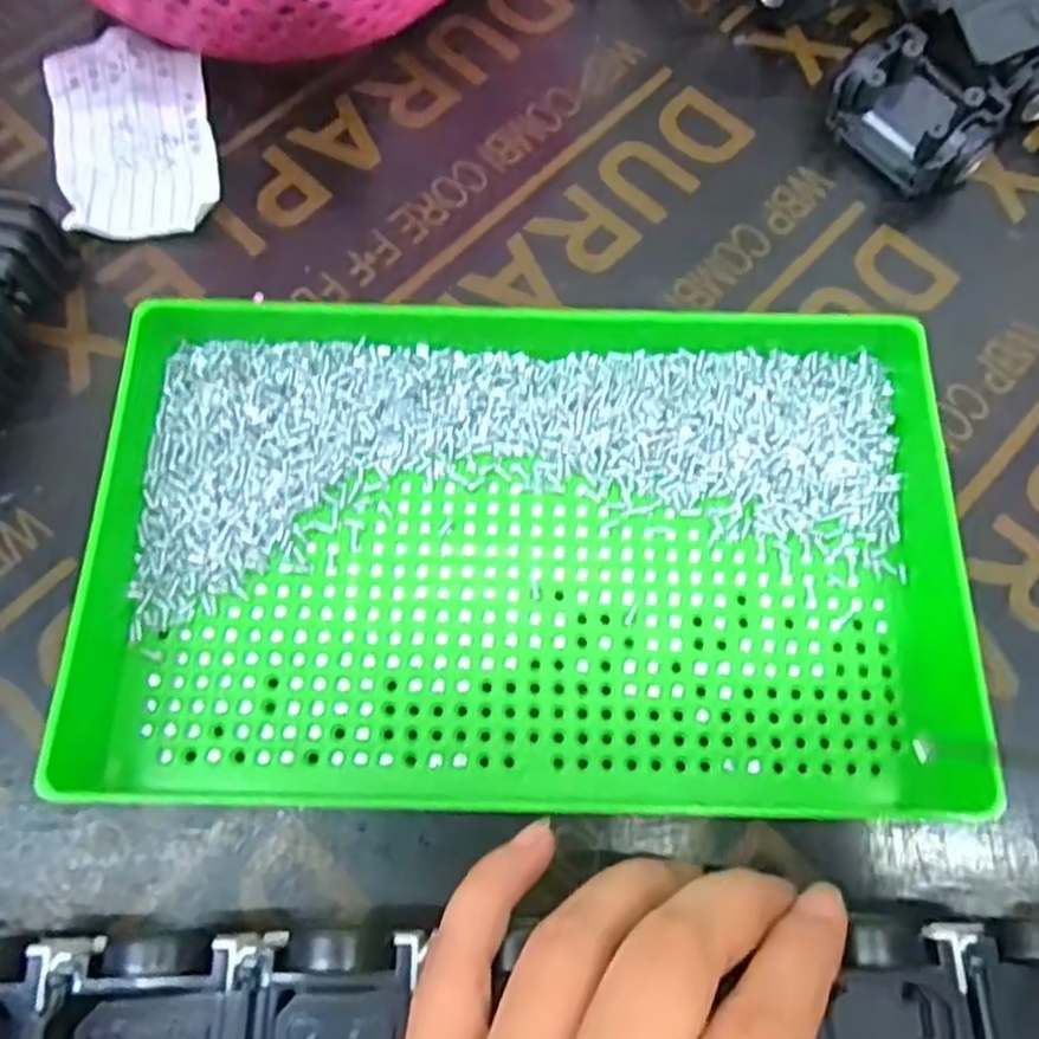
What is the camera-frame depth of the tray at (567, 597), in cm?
25.2
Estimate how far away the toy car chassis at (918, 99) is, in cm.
32.0
